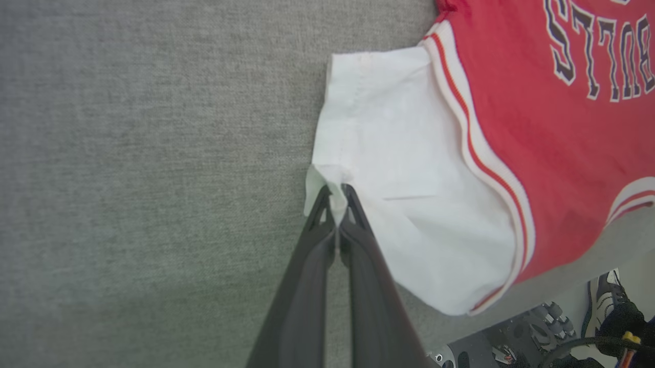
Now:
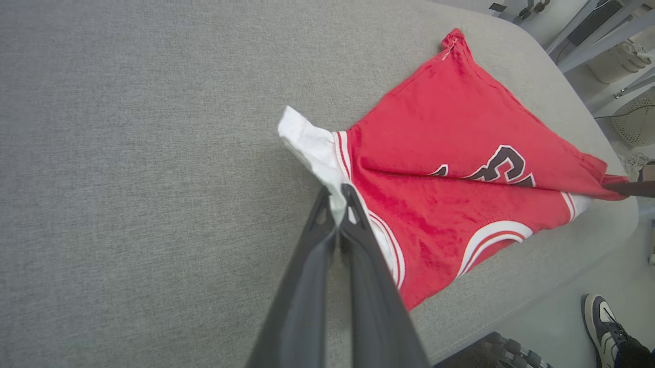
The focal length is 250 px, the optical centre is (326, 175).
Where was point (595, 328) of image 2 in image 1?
[598, 287]
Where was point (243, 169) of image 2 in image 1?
[336, 30]
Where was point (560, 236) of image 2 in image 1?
out of view
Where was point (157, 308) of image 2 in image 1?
[194, 242]
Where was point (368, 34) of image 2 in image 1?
out of view
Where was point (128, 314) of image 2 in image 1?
[149, 247]
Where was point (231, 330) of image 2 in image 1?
hidden
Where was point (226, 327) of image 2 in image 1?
hidden
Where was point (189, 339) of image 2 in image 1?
[242, 287]
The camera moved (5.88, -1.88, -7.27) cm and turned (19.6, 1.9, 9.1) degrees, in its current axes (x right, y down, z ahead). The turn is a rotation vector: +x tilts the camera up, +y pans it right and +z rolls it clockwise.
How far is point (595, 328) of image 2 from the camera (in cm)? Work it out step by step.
Same point in image 1: (598, 287)
Lens distortion: too large to triangulate
Depth by eye: about 57.1 cm
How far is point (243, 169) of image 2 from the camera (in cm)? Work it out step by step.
Same point in image 1: (336, 30)
Lens distortion: small
Without the rotation = (336, 30) rotated by (-19.6, -1.9, -9.1) degrees = (313, 129)
Parallax in x = 313 - 243 = 70 px
Pixels from centre = 313 - 326 = -13 px
Depth = (focal length * move right - pixels from centre * move ahead) / parallax = (250 * 5.88 - (-13) * (-7.27)) / 70 = (1470 - 94.51) / 70 = 1375.49 / 70 = 19.6 cm
